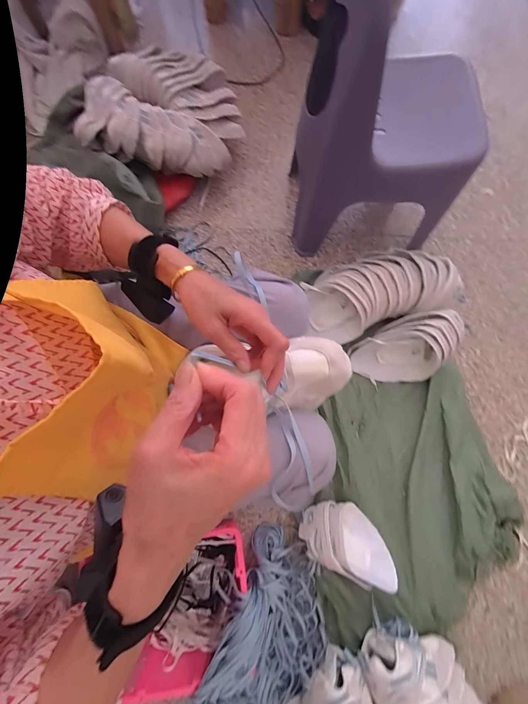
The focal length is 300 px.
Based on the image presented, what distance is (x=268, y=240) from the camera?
3.071ft

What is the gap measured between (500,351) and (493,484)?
0.39 meters

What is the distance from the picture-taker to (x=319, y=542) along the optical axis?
660 mm

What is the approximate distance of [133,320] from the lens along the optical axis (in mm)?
421

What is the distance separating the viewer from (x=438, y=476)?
2.624ft

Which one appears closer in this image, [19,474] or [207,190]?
[19,474]

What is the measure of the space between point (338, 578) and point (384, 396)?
19.13 inches

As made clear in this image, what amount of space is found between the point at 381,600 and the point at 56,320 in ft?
3.22

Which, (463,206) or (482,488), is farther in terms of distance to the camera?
(463,206)

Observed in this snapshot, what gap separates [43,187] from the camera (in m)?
0.32

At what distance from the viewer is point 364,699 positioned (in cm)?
60.5

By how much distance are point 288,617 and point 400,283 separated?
0.88m

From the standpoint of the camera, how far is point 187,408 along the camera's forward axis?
7.21 inches

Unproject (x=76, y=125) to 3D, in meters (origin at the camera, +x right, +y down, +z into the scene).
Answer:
(-0.532, -0.643, 0.837)

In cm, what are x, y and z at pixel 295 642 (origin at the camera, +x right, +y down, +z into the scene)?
(7.6, 70.5, 71.7)

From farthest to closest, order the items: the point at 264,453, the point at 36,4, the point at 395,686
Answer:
the point at 36,4, the point at 395,686, the point at 264,453

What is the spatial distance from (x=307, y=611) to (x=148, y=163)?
1.29m

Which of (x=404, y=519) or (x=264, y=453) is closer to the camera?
(x=264, y=453)

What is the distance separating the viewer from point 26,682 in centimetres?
20.6

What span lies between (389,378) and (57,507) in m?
0.81

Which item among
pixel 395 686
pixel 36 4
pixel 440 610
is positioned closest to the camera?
pixel 395 686

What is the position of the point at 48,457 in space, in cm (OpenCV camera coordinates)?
(-15.8, 7.7, 21.6)

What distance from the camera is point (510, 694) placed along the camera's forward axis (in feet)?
2.30
